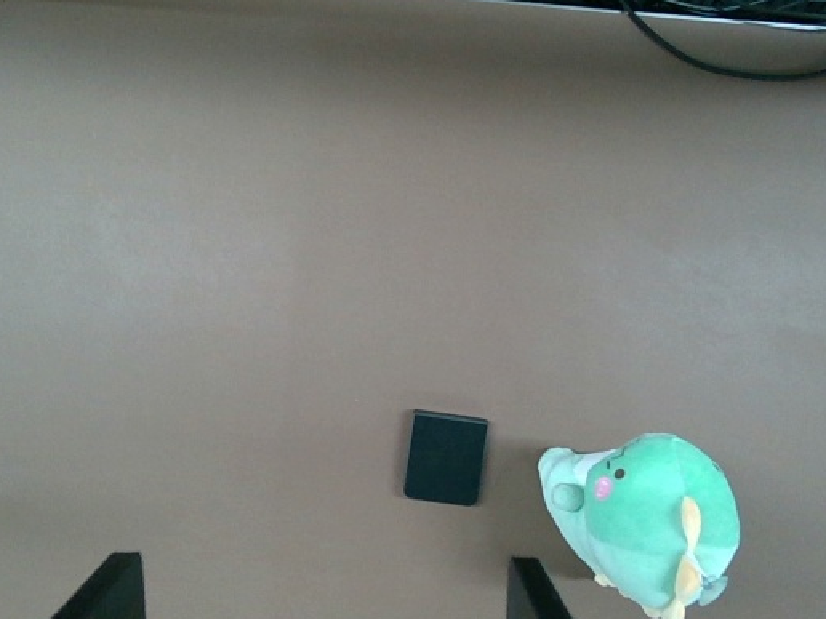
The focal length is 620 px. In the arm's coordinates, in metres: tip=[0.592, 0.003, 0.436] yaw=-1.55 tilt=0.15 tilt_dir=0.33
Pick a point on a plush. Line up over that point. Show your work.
Plush: at (647, 520)
Spot straight below the gripper: (378, 419)
Offset right in the image ≈ 0.189 m
Offset up in the image ≈ -0.057 m
Image right, in the arm's axes = (cos(yaw), sin(yaw)) = (cos(-1.55), sin(-1.55)) = (0.021, -1.000)
Image up, in the arm's axes = (-sin(yaw), cos(yaw)) = (1.000, 0.021)
Move = offset right × image right + offset up × image up = 0.189 × (0.021, -1.000) + (-0.057) × (1.000, 0.021) = (-0.053, -0.190) m
Goal = tip + move = (0.592, 0.003) + (-0.053, -0.190) = (0.539, -0.187) m
Length of the move = √((-0.053)² + (-0.190)²) = 0.197 m
Already lined up (within 0.02 m)? 0.197 ≥ 0.02, so no
